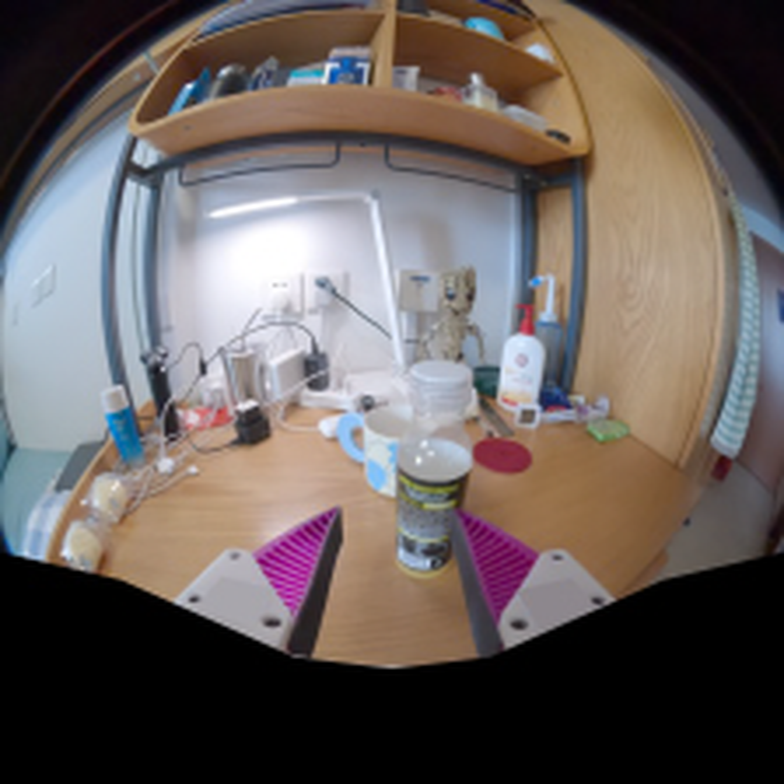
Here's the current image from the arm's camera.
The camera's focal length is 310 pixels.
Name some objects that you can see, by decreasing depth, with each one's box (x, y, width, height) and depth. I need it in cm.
1. black power adapter: [304, 350, 25, 42]; 53.6 cm
2. wooden Groot figurine: [416, 266, 67, 94]; 51.1 cm
3. white pump bottle: [497, 304, 49, 106]; 49.6 cm
4. white computer mouse: [318, 413, 25, 25]; 46.2 cm
5. green packet: [588, 420, 42, 21]; 44.5 cm
6. black power adapter: [234, 399, 36, 45]; 42.6 cm
7. red round coaster: [472, 438, 60, 34]; 41.9 cm
8. black bottle: [140, 346, 38, 92]; 37.1 cm
9. white and blue mug: [336, 406, 77, 91]; 31.9 cm
10. clear plastic jar: [396, 360, 76, 214]; 18.7 cm

